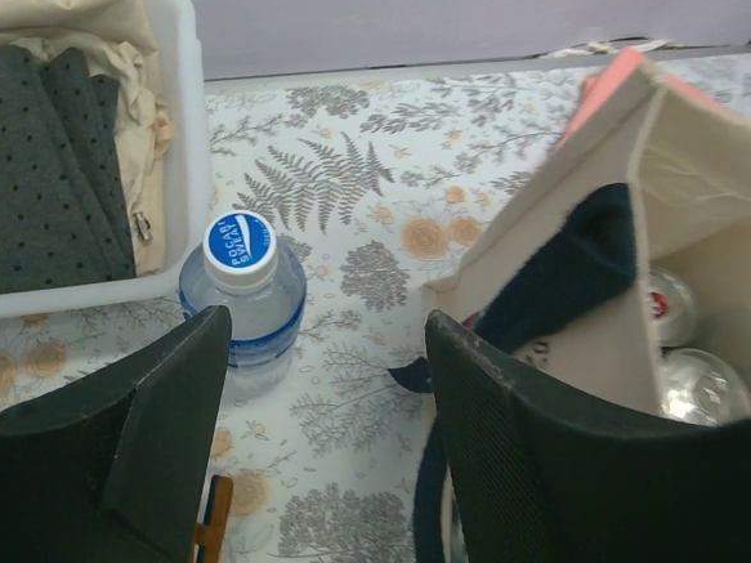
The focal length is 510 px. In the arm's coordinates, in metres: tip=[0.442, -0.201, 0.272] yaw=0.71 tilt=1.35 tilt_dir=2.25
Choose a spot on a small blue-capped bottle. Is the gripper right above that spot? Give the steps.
Small blue-capped bottle: pixel (240, 269)
Spot straight below the gripper: (279, 435)
Gap right in the image: about -0.028 m
Gap up in the image: about 0.033 m
Image right, in the arm's axes = (cos(yaw), sin(yaw)) = (cos(0.71), sin(0.71)) = (0.758, 0.652)
Image up, in the arm's axes = (-sin(yaw), cos(yaw)) = (-0.652, 0.758)
Move = gap right * image right + gap up * image up = -0.028 * (0.758, 0.652) + 0.033 * (-0.652, 0.758) = (-0.043, 0.007) m
New position = tip + move = (0.442, -0.201) + (-0.043, 0.007) = (0.399, -0.194) m
Distance to move = sqrt((-0.043)^2 + 0.007^2) = 0.044 m
Lined up (within 0.02 m)? 0.044 >= 0.02, so no
